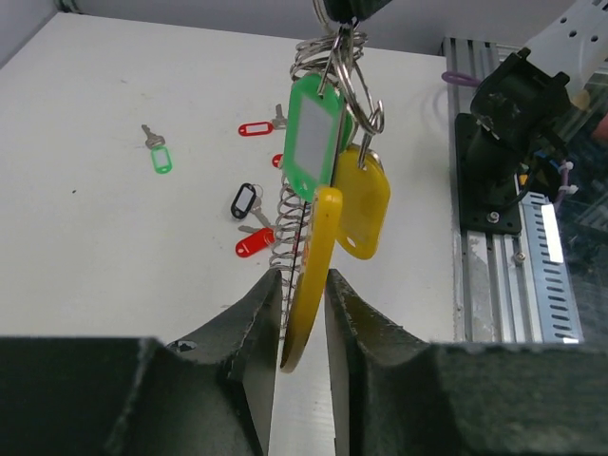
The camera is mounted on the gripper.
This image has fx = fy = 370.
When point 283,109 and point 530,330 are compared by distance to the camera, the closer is point 530,330.
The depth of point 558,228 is 445 mm.
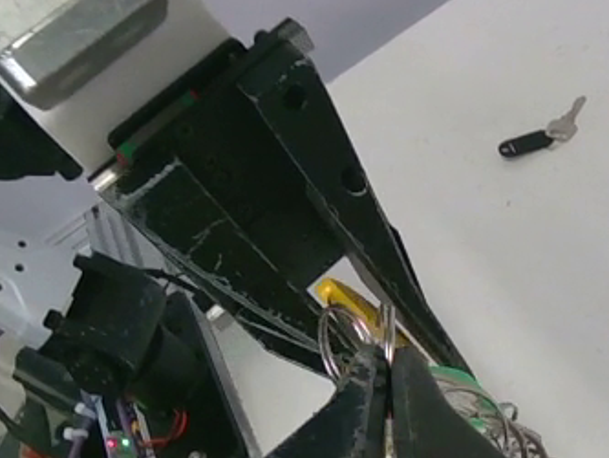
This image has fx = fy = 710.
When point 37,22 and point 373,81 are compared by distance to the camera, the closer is point 37,22.
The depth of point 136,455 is 602 mm.
